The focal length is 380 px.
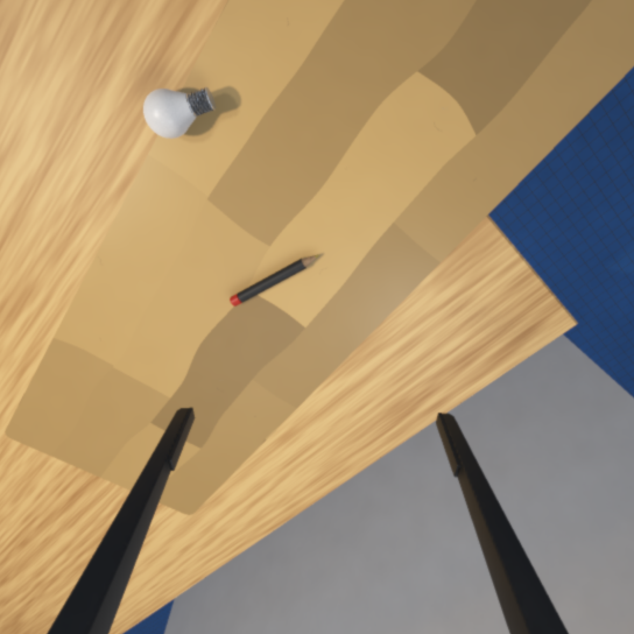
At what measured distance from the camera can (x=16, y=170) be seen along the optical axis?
0.28 m

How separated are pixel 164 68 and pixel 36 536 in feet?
1.89

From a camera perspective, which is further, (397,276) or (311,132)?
(397,276)

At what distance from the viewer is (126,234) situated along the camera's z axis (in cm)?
30.0

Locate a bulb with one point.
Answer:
(175, 110)

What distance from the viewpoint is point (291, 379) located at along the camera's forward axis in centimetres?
36.8

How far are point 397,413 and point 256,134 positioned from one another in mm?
288

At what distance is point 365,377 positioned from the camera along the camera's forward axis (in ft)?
1.20

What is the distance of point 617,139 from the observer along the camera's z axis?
1.08 m

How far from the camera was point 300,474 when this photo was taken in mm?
433

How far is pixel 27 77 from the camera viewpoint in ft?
0.82

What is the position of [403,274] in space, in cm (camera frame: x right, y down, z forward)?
(7.3, -3.5, 31.6)

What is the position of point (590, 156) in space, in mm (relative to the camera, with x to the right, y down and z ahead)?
(798, -467, 1103)

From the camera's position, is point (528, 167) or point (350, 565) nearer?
point (528, 167)

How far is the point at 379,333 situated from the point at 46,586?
24.49 inches

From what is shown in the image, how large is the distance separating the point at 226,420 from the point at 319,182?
10.04 inches

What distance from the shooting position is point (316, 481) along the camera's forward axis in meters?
0.44

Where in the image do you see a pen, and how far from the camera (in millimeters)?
[272, 280], 309 millimeters
